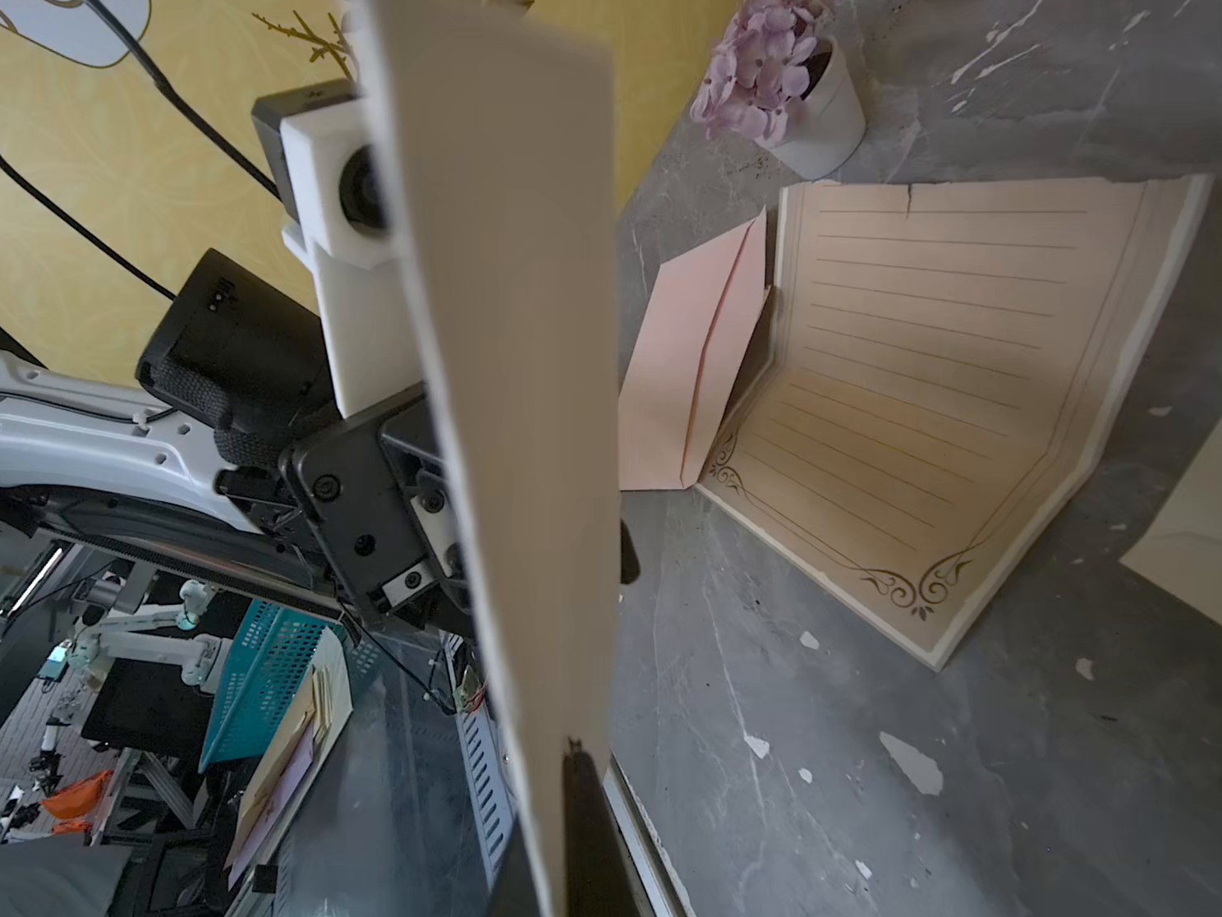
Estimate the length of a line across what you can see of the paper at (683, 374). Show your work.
Physical size ≈ 21.5 cm
Opposite edges: (647, 488), (728, 232)
Size in pixels = √((728 − 647)² + (488 − 232)²) = 269 px
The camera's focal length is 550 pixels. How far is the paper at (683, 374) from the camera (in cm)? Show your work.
Distance from the camera = focal length × physical size ÷ size in pixels = 550 × 21.5 ÷ 269 = 44.0 cm
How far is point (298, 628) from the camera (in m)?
0.83
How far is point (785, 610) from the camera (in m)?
0.29
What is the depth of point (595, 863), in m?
0.07
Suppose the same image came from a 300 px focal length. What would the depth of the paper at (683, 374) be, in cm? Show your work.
Distance from the camera = focal length × physical size ÷ size in pixels = 300 × 21.5 ÷ 269 = 24.0 cm
